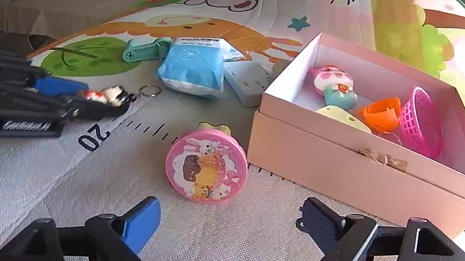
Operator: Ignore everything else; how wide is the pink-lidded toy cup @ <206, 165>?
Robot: My estimate is 0.057 m.
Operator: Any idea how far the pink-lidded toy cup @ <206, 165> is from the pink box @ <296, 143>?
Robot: Approximately 0.069 m.
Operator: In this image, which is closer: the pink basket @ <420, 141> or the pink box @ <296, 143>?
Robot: The pink box is the nearer one.
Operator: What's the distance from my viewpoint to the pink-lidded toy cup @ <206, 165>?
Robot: Around 0.193 m.
